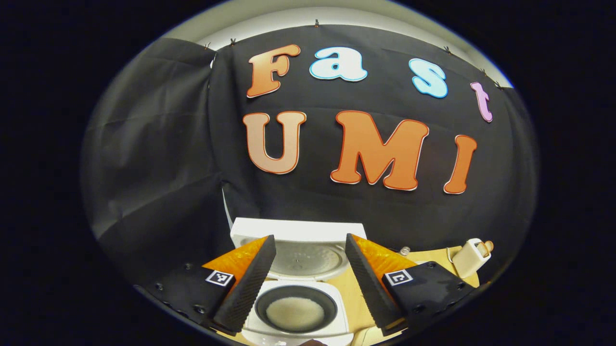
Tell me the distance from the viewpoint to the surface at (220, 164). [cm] about 78.6 centimetres
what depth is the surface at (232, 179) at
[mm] about 823 millimetres
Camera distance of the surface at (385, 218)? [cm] about 55.2 centimetres
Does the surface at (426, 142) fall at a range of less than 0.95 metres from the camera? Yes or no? yes
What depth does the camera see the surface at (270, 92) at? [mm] about 580 millimetres
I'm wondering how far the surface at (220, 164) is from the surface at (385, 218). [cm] about 90.3 centimetres
